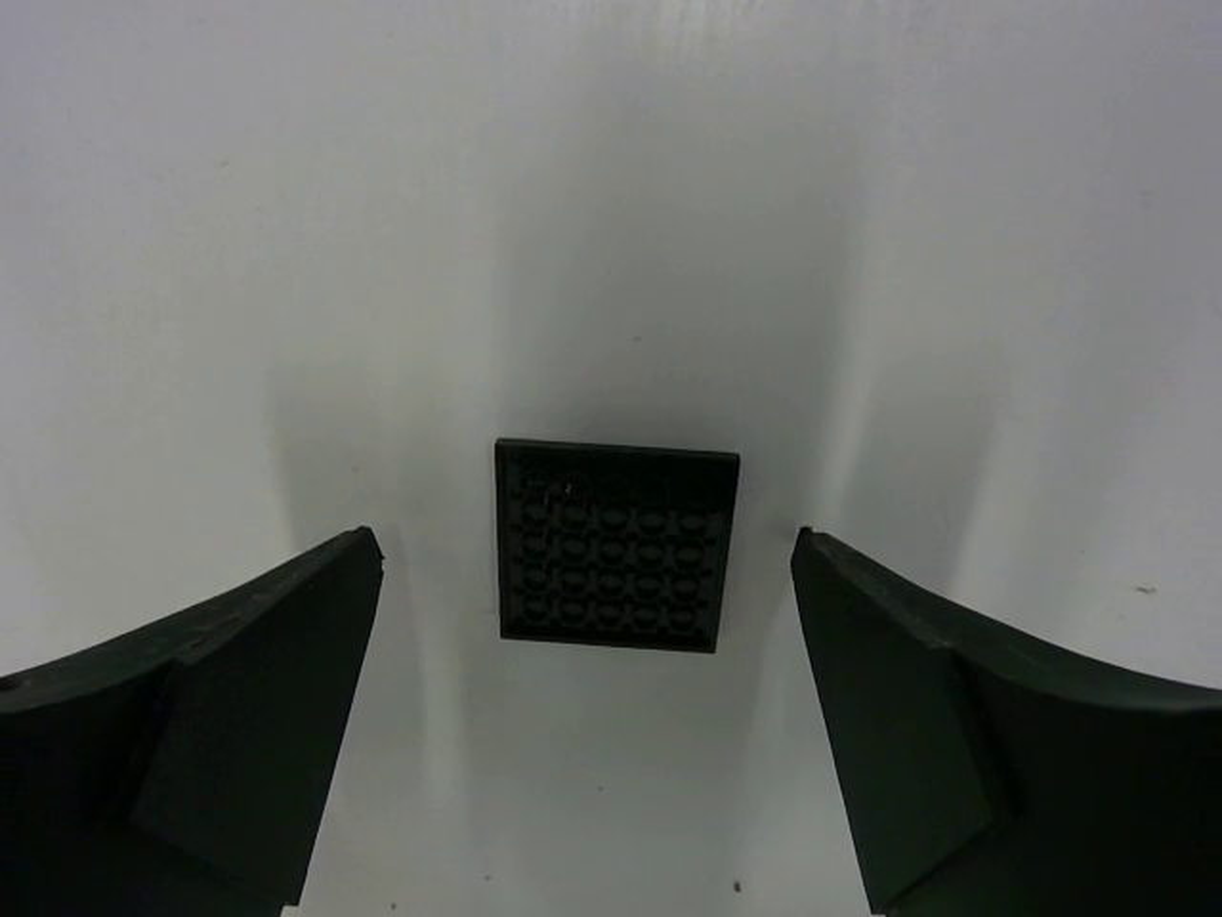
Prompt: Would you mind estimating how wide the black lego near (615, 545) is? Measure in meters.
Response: 0.048 metres.

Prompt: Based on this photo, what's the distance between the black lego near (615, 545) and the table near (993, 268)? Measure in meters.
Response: 0.087 metres.

